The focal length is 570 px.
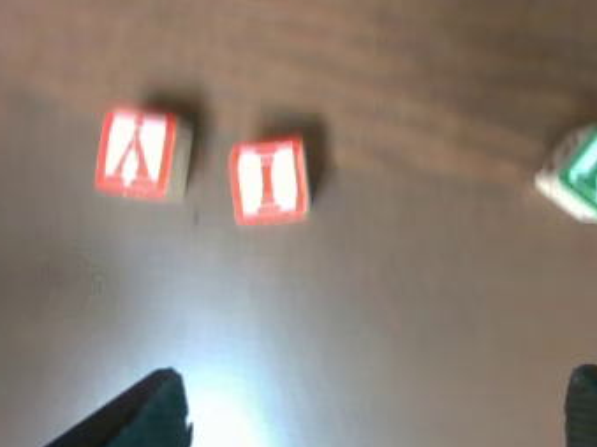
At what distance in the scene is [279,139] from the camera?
274 millimetres

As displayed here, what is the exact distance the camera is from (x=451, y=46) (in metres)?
0.266

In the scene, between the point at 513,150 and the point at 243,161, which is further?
the point at 513,150

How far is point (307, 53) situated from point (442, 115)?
0.234 ft

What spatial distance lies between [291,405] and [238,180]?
112 millimetres

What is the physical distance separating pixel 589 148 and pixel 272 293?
0.522 feet

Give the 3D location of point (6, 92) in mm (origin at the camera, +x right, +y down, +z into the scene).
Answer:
(-136, -62, 283)

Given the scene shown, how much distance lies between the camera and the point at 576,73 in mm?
262

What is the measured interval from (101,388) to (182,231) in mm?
83

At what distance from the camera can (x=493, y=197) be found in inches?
10.52

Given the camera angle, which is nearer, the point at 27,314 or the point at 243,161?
the point at 243,161

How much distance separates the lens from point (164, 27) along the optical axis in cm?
27.7

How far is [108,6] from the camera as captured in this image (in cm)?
27.8

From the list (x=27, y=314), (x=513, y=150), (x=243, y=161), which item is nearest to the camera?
(x=243, y=161)

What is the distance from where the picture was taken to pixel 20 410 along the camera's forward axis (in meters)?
0.289

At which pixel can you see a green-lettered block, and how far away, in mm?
[590, 175], 236 mm

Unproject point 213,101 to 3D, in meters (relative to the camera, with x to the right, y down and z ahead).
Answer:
(-0.039, -0.058, 0.276)

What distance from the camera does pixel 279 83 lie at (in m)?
0.273
